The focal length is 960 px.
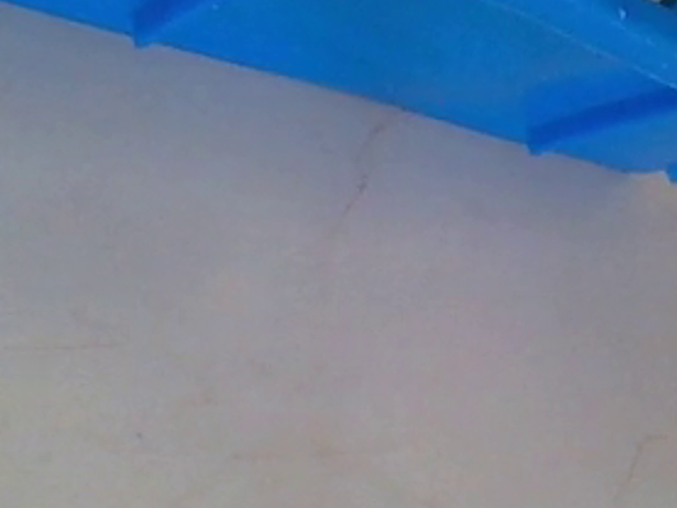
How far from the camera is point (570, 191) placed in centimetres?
35.8

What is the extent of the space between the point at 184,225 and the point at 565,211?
167 mm

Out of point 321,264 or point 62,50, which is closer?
point 62,50

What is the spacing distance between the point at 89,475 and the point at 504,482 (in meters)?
0.14

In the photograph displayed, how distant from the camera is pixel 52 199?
21.9 centimetres

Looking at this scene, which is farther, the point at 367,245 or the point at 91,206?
the point at 367,245

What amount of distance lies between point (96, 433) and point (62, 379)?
1.4 centimetres

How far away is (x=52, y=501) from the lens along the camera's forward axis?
0.677 feet

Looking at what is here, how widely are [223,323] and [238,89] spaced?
0.207ft

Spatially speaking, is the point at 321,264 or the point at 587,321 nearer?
the point at 321,264

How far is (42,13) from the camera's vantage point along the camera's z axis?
22.6 cm

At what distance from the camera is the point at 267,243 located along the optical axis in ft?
0.84

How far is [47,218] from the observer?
8.57 inches

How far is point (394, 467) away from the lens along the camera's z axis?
0.893 feet

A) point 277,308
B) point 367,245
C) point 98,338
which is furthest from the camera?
point 367,245

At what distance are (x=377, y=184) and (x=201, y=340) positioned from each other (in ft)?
0.26

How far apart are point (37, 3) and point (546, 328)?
19.6 centimetres

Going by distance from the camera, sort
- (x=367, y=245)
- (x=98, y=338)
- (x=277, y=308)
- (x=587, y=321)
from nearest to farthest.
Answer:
(x=98, y=338), (x=277, y=308), (x=367, y=245), (x=587, y=321)

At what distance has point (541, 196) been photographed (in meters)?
0.34

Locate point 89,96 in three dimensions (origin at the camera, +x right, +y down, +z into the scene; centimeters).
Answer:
(-5.7, -3.6, 23.0)

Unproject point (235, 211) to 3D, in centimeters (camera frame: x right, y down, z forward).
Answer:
(-2.6, -1.1, 25.2)

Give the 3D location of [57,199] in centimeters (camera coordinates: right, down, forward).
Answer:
(-6.1, -1.2, 22.0)

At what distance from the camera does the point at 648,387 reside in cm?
37.1
